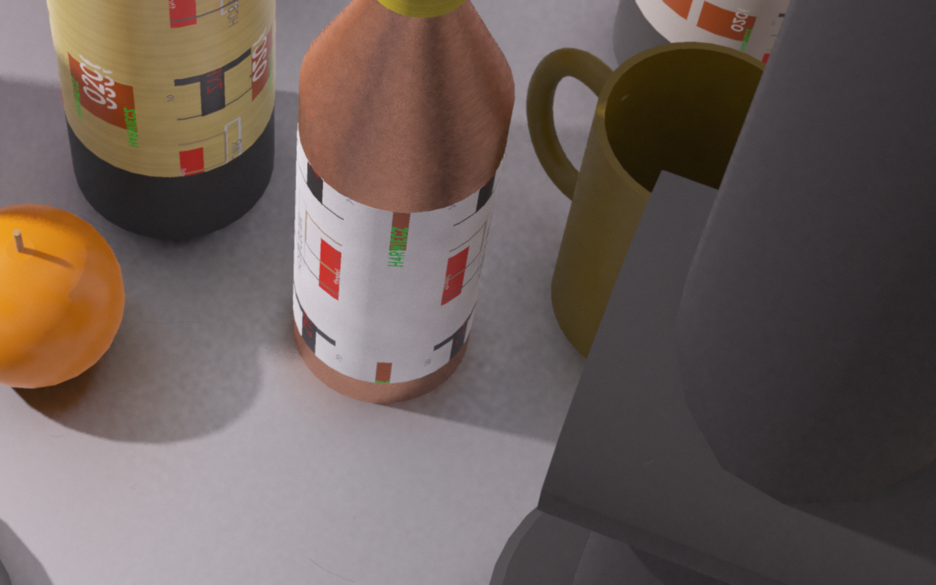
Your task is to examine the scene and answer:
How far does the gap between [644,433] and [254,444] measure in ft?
0.817

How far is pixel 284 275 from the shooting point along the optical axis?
653 mm

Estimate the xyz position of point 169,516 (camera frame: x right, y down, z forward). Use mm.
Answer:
(-101, 76, 599)

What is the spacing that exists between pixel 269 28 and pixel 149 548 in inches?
7.05

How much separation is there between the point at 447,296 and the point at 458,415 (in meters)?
0.066

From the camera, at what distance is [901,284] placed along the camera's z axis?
0.291 metres

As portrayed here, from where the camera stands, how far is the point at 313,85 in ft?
1.690

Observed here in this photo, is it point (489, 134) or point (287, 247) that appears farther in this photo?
point (287, 247)

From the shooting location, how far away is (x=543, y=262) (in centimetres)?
66.7

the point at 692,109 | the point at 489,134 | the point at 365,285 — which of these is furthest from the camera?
the point at 692,109

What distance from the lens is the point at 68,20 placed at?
568 mm

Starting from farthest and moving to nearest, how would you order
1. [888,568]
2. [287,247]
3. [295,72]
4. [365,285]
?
[295,72] > [287,247] > [365,285] > [888,568]

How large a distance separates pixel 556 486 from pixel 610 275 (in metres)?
0.197

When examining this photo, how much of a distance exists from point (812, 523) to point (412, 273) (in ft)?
0.647

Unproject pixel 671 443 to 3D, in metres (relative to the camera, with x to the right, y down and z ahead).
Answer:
(0.045, 0.034, 0.395)

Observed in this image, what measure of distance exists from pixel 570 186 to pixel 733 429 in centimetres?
28.6

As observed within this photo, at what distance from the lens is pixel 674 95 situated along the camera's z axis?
0.612 m

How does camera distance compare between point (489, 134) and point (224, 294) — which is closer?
point (489, 134)

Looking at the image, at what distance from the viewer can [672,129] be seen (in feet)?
2.063

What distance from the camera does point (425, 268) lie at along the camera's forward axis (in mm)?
556

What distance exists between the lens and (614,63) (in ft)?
2.368

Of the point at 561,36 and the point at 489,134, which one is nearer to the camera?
the point at 489,134

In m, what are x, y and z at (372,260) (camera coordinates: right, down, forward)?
(-0.030, -0.010, 0.551)
